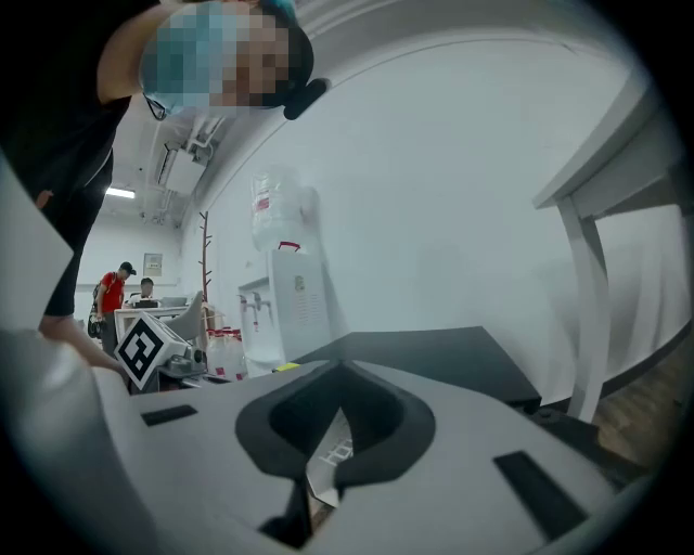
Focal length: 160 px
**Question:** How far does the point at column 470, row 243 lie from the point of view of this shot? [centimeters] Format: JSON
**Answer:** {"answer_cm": 47.2}

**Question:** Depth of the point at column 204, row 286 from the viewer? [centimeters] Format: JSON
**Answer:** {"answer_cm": 127.7}

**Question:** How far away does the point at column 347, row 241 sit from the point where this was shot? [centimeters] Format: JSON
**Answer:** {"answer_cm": 70.8}

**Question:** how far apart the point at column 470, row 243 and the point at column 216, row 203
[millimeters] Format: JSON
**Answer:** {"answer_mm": 2511}

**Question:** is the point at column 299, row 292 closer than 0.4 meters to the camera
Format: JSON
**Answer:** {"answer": false}

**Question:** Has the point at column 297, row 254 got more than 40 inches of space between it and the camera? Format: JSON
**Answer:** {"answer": false}

